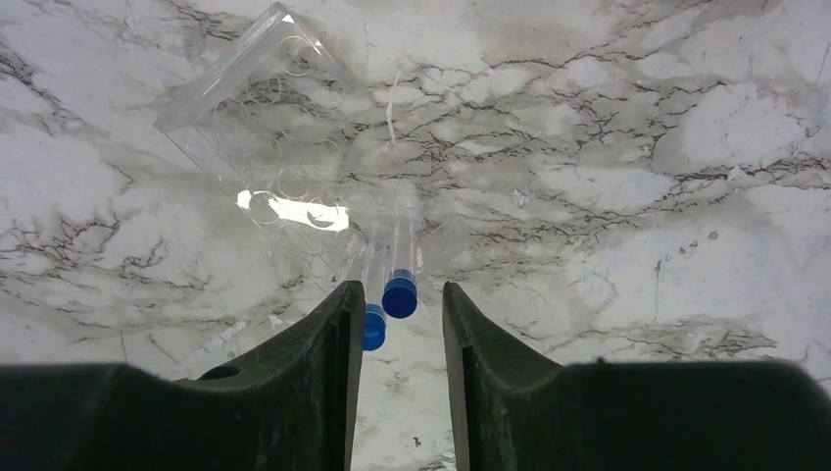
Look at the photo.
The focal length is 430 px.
Could you work out the 3D offset from the gripper's fingertips to the blue stopper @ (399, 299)? Three numbers please, in centimeters, along the camera axes: x right, y down, z forward.
[-0.2, 0.4, 0.7]

Taking the camera as the origin, where is the blue-stoppered tube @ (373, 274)? Express it as x, y, z in centimeters along x right, y down, z forward.
[-2.6, 2.1, 24.7]

